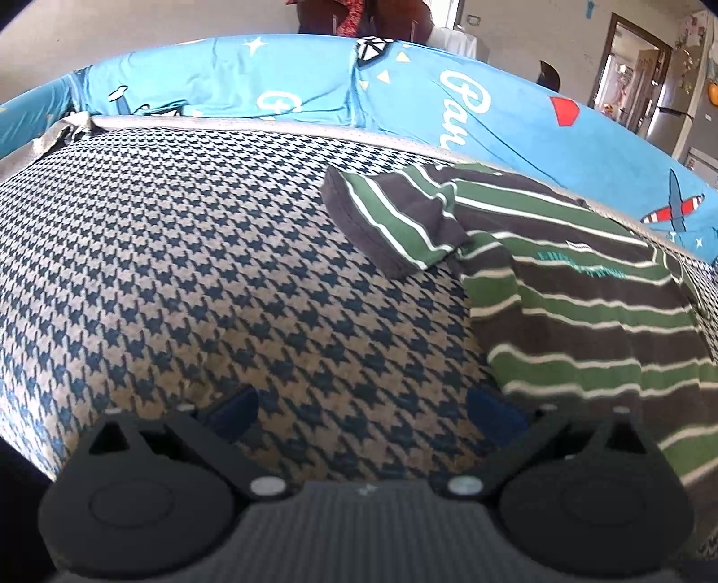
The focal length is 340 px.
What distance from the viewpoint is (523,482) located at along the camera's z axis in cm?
5.7

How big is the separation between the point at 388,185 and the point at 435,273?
0.457 ft

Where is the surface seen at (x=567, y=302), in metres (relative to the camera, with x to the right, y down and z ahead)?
(0.184, -0.006, 0.265)

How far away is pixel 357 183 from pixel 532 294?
0.216 meters

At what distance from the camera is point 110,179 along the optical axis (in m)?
0.331

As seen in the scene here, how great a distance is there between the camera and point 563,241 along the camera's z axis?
33.8cm

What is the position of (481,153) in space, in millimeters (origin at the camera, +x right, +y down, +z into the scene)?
(183, -248, 468)

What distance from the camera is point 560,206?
0.377 meters

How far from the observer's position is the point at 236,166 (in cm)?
36.5

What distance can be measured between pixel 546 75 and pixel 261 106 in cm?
240.6

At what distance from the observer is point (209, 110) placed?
46.7cm

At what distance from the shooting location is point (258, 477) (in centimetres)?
6.2

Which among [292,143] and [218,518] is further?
[292,143]

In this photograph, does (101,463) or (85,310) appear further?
(85,310)

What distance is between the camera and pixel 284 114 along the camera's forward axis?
47.6 centimetres

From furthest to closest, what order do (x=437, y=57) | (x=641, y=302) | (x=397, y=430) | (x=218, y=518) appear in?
(x=437, y=57), (x=641, y=302), (x=397, y=430), (x=218, y=518)

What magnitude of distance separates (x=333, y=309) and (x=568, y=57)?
4310mm

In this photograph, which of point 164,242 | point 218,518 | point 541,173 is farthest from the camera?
point 541,173

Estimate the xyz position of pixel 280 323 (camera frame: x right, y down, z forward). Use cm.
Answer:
(-5.6, 0.9, 21.2)

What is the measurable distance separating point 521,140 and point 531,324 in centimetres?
37.4

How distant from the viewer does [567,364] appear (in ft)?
0.702

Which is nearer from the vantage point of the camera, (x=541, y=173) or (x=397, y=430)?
(x=397, y=430)

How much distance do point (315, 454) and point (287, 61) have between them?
22.35 inches
